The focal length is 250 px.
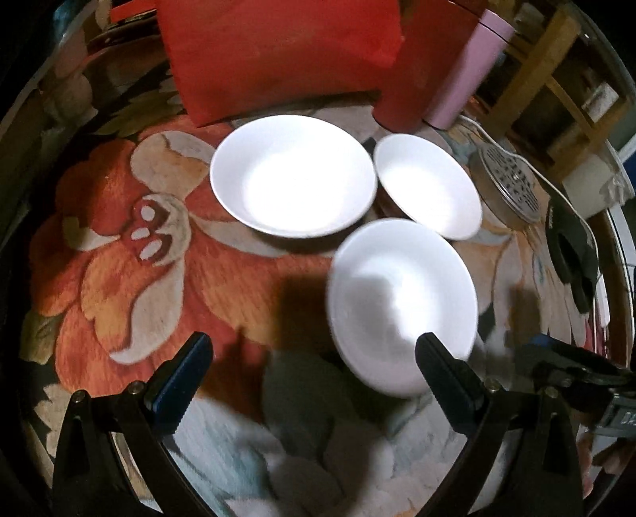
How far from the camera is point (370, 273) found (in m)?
0.16

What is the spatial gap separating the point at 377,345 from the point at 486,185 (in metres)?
0.25

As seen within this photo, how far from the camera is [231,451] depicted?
12.6 cm

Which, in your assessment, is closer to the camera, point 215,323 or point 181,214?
point 215,323

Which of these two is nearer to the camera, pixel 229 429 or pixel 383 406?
pixel 229 429

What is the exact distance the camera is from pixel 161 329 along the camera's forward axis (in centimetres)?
14.6

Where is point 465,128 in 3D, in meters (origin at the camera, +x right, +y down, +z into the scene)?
(0.267, -0.244, 0.329)

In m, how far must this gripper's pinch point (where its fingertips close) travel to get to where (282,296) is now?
0.05

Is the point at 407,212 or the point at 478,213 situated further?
the point at 478,213

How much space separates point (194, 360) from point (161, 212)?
0.488 feet

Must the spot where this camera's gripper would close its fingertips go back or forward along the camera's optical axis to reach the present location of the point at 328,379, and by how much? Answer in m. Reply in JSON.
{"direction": "forward", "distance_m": 0.027}

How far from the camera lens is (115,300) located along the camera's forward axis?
144 millimetres

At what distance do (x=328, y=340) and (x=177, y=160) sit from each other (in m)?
0.22

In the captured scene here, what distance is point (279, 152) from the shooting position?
18.3cm

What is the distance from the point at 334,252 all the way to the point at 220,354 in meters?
0.12

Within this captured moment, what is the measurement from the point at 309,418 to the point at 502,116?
0.52 metres

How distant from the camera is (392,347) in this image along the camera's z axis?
158mm

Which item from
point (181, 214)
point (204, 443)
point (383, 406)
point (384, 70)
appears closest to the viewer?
point (204, 443)

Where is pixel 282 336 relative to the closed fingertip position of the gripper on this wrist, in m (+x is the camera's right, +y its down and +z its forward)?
(-0.023, 0.014, 0.032)

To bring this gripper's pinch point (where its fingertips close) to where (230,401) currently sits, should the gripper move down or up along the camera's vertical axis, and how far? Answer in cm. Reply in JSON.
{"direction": "down", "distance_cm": 5.7}

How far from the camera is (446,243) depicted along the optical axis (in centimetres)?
15.5

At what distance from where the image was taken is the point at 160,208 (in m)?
0.18

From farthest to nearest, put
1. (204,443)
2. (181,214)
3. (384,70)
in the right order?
(384,70) → (181,214) → (204,443)

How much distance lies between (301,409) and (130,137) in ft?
1.09

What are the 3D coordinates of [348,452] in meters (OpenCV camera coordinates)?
(0.023, 0.137, 0.139)

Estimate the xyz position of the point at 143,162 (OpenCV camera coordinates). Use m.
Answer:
(-0.179, -0.106, 0.191)

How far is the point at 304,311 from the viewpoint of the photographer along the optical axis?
0.17 meters
